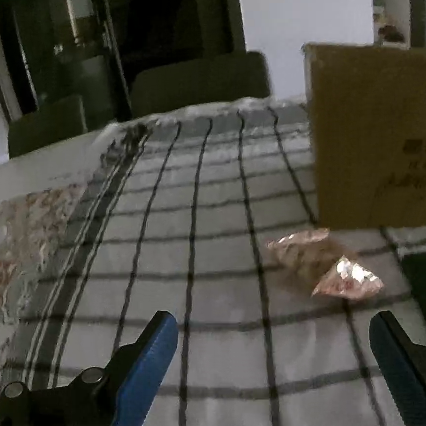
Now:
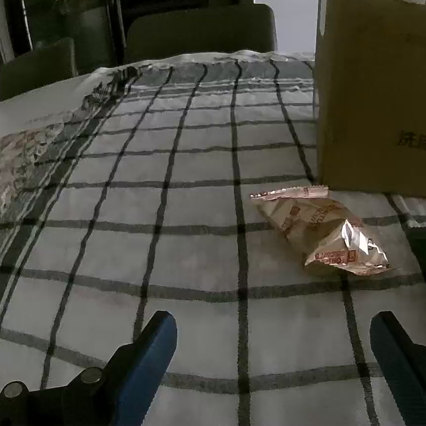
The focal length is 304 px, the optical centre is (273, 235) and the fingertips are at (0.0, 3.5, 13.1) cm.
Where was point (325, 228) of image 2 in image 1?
[325, 265]
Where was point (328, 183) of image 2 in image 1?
[328, 226]
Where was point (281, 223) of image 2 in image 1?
[292, 264]
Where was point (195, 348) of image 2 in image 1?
[231, 367]
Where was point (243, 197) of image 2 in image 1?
[258, 244]
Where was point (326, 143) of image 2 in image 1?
[321, 193]
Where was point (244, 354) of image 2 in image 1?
[271, 369]
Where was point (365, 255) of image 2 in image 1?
[360, 283]
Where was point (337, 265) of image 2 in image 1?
[336, 293]
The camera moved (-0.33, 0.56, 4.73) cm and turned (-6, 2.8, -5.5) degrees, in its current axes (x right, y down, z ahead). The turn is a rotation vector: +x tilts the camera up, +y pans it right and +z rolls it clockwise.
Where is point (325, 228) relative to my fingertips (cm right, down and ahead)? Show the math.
In image 1: (325, 265)
Lens distortion: small
With the camera's turn undone = (325, 265) rotated by (6, -2.8, 5.5) degrees = (308, 237)
Shift in x = 308 - 325 = -17 px
Pixels from centre = 308 - 273 = 35 px
Depth = (focal length · move right - pixels from centre · move ahead) / shift = (304 · (-0.33) - 35 · 4.73) / (-17) = (-100.32 - 165.55) / (-17) = -265.87 / (-17) = 15.6 cm
Right of the camera = (x - centre x) · depth / focal length = (325 - 273) · 15.6 / 304 = 2.7 cm
Down from the camera = (y - centre y) · depth / focal length = (228 - 235) · 15.6 / 304 = -0.4 cm
From the fingertips = (right, down, depth) - fingertips = (2.7, -0.4, 15.6) - (0.0, 3.5, 13.1) = (2.7, -3.9, 2.5) cm
Between the fingers? no
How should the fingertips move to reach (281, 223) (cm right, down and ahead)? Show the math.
In image 1: (292, 264)
Lens distortion: small
With the camera's turn undone = (292, 264) rotated by (6, -2.8, 5.5) degrees = (276, 233)
Shift in y = 233 - 223 = 10 px
Pixels from centre = 233 - 235 = -2 px
Depth = (focal length · move down - pixels from centre · move ahead) / shift = (304 · 0.56 - (-2) · 4.73) / 10 = (170.24 - (-9.46)) / 10 = 179.7 / 10 = 18.0 cm
Right of the camera = (x - centre x) · depth / focal length = (281 - 273) · 18.0 / 304 = 0.5 cm
Down from the camera = (y - centre y) · depth / focal length = (223 - 235) · 18.0 / 304 = -0.7 cm
From the fingertips = (right, down, depth) - fingertips = (0.5, -0.7, 18.0) - (0.0, 3.5, 13.1) = (0.5, -4.2, 4.9) cm
Between the fingers? no
